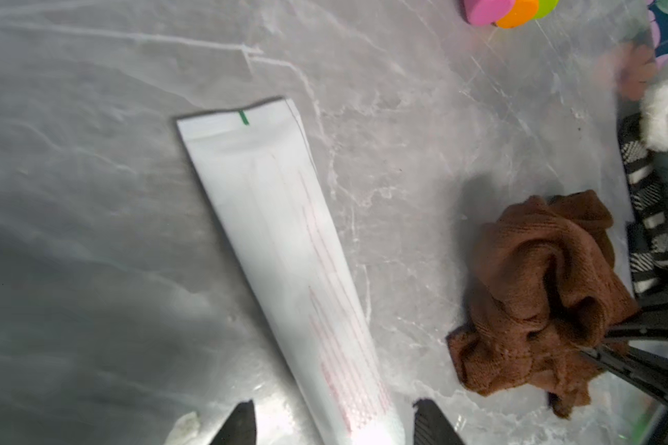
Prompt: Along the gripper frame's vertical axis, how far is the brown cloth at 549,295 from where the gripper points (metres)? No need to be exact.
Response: 0.03 metres down

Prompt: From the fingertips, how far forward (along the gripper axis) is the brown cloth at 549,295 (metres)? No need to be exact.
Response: 0.08 metres

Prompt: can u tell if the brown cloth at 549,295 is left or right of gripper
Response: right

